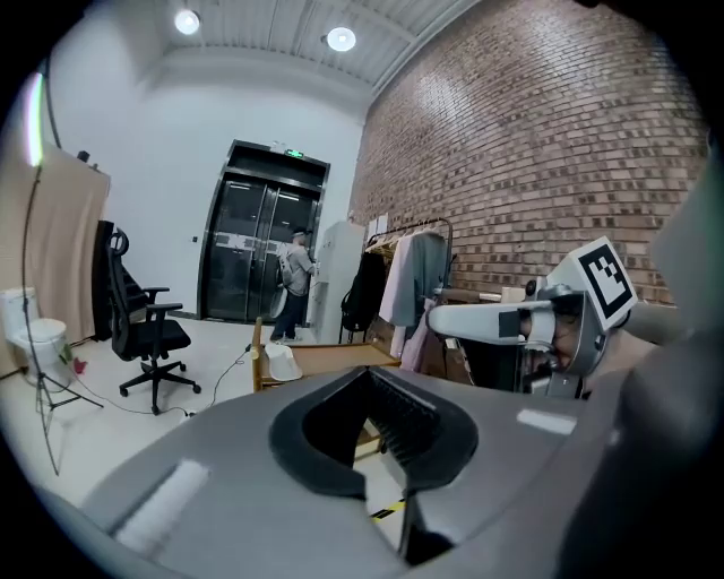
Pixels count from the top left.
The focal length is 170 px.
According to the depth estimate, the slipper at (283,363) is fifty-nine centimetres from the camera.
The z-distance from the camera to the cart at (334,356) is eighty-four centimetres.
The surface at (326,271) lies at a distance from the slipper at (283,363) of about one hundred ninety-four centimetres.
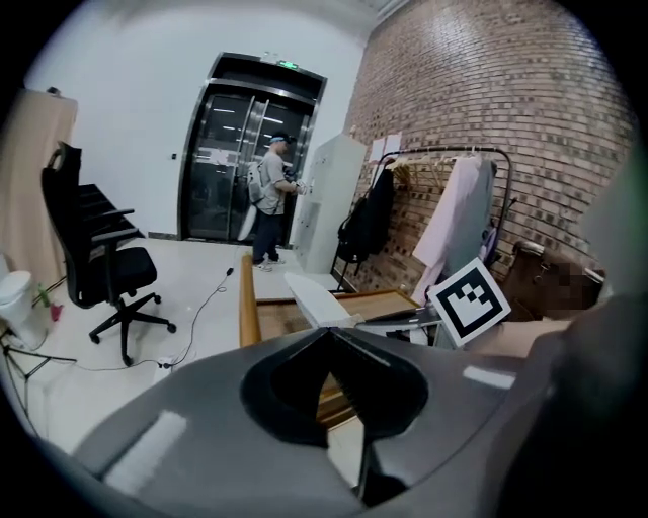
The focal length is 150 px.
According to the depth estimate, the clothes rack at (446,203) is fifty-four centimetres from the camera.
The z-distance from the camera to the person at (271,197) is one hundred fifty-three centimetres.
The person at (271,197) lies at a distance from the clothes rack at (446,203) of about one hundred fifty-three centimetres.
